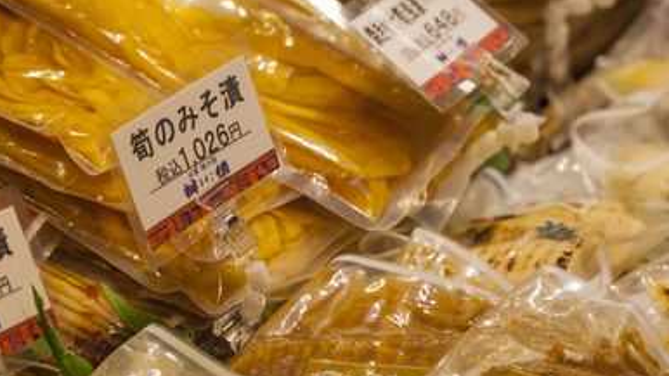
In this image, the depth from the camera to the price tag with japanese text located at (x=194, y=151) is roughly 0.718 m.
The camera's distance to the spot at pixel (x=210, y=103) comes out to 0.724 m.
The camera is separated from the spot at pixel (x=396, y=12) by 0.810 m.
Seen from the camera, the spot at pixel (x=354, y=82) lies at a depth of 0.792 m.
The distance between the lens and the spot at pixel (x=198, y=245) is 0.724 m.
